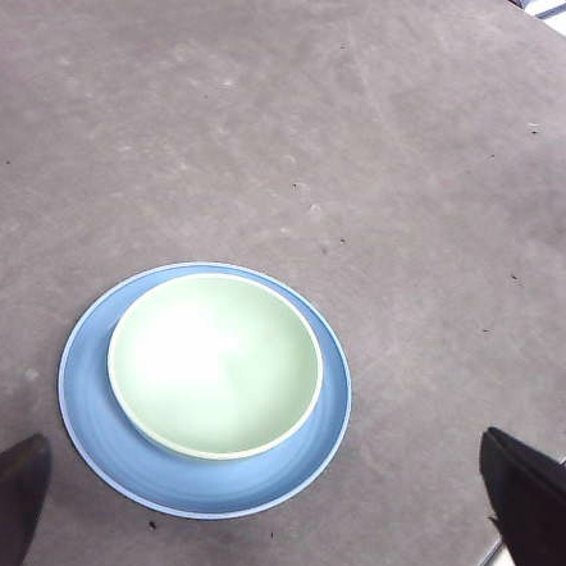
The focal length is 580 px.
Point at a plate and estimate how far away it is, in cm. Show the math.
Location: (325, 415)
Edges: (58, 391), (351, 391)
Apparent size = 351 - 58 = 293 px
Physical size ≈ 20.4 cm
Distance from the camera = focal length · physical size / apparent size = 580 · 20.4 / 293 = 40.4 cm
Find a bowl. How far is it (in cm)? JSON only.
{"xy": [215, 365], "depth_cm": 43.3}
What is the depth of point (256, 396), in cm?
41.8
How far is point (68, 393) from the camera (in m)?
0.392
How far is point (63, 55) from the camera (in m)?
0.641
